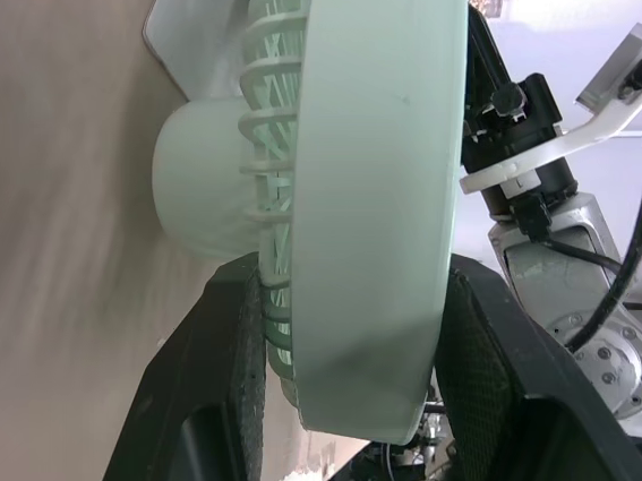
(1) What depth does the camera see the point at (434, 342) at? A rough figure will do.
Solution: 3in
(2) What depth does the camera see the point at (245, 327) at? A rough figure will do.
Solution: 3in
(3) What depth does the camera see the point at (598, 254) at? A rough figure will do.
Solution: 9in
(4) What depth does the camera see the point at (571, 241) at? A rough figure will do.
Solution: 9in
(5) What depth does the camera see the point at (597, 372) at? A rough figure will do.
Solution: 9in
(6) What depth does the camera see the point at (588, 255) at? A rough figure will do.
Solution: 9in
